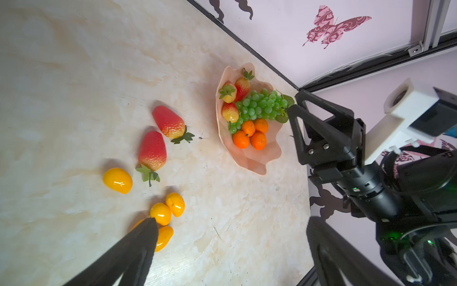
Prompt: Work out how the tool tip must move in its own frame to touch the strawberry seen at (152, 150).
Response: left 11.7 centimetres, then down 3.9 centimetres, then forward 14.6 centimetres

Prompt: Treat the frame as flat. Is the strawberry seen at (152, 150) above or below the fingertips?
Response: above

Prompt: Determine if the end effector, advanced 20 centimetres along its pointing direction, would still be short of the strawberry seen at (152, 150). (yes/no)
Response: no

